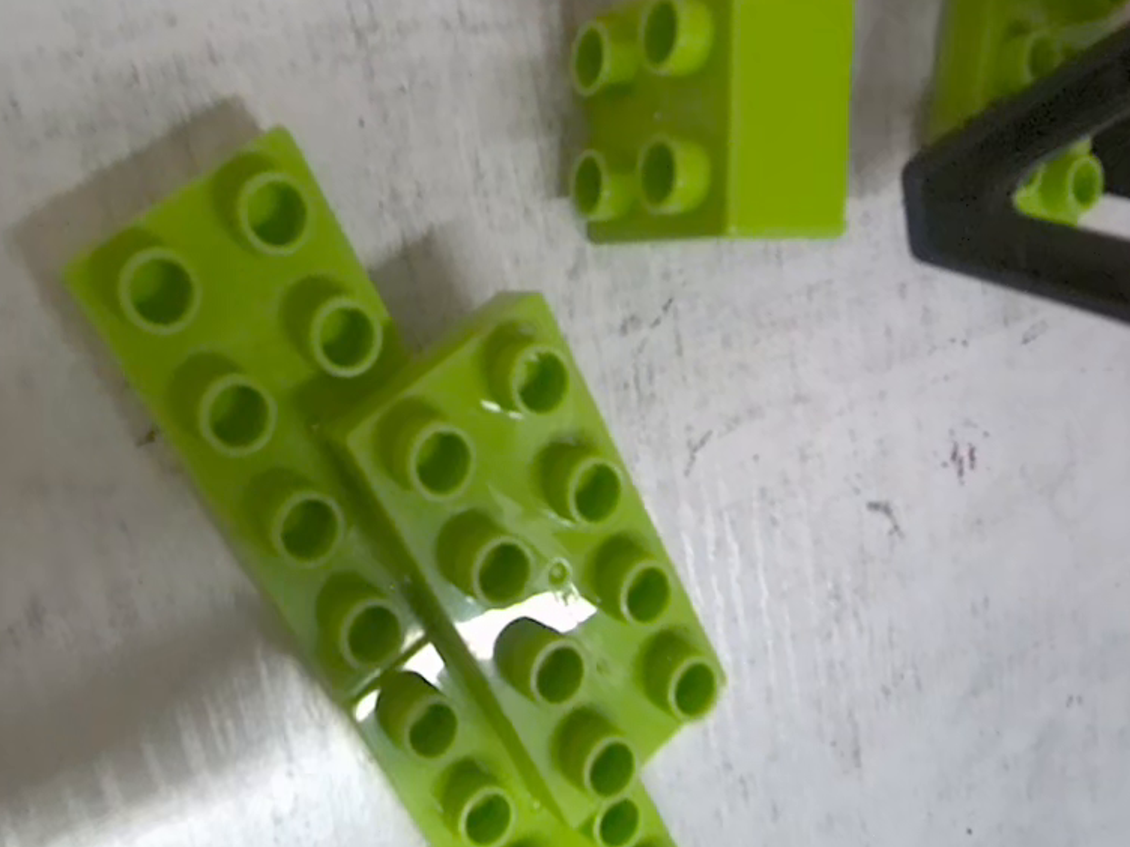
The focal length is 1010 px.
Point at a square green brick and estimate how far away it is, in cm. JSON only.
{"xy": [483, 452], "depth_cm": 12.6}
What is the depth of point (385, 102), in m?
0.135
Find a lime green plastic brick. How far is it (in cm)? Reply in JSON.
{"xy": [714, 71], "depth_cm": 12.2}
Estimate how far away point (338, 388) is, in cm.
12.7
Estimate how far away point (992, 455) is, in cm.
19.3
